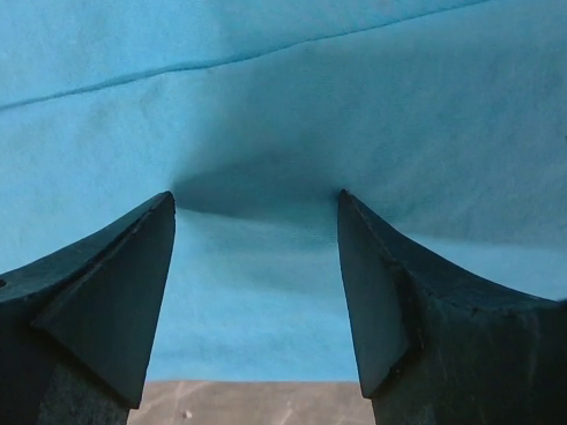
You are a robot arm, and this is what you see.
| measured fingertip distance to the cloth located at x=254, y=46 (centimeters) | 5 |
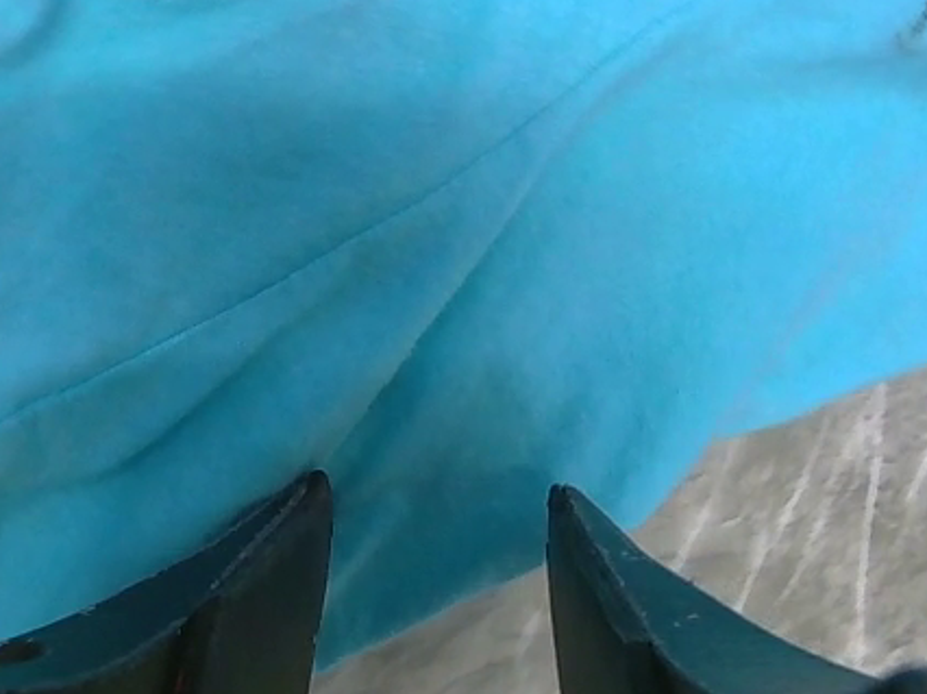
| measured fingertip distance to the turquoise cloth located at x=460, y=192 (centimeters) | 5 |
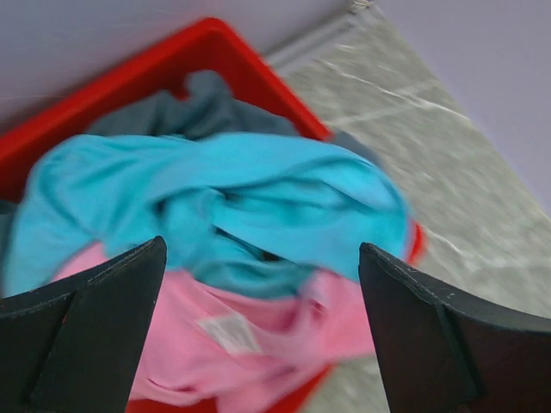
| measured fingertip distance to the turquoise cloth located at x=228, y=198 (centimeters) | 9 |
